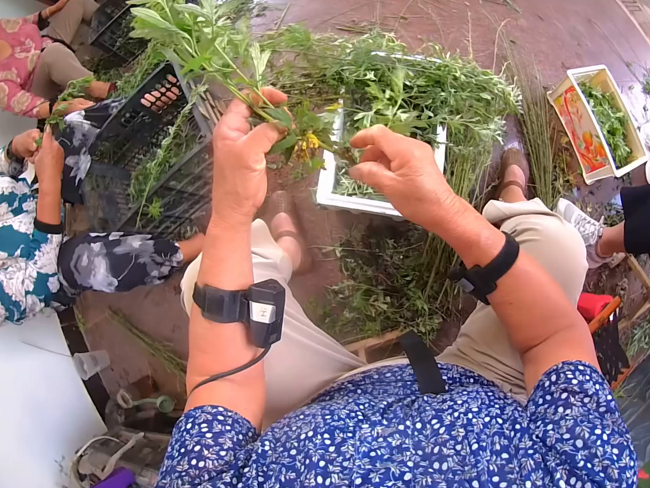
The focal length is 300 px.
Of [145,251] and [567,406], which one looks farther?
[145,251]

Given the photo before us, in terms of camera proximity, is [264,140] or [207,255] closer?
[264,140]

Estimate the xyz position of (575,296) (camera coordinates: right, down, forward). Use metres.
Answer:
(0.323, 0.072, 0.280)

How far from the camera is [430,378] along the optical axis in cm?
31.9

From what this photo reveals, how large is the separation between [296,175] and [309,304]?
0.361 m

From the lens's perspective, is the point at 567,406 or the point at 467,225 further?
the point at 467,225

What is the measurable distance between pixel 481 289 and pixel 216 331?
0.296 meters

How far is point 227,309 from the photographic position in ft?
0.953

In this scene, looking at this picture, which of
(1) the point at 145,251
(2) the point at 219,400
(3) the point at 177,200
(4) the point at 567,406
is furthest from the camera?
(3) the point at 177,200

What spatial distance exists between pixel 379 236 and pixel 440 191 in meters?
0.483

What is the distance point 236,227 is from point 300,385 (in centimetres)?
22.8

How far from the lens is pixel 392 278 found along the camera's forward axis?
0.728 m

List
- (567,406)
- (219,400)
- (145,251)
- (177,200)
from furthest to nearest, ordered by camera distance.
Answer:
(177,200) → (145,251) → (219,400) → (567,406)

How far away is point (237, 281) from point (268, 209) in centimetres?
50.9

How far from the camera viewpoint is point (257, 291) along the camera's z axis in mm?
283

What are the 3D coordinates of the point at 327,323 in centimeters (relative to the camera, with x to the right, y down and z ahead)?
(0.6, 21.8, 79.9)

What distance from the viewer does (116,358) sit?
0.918 metres

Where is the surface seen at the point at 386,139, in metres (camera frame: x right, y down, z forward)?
(0.061, -0.105, 0.282)

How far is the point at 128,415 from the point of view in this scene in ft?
2.640

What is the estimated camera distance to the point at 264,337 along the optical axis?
294 millimetres

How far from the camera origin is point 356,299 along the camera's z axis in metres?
0.759

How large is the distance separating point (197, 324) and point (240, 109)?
0.230m

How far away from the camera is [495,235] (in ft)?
0.900
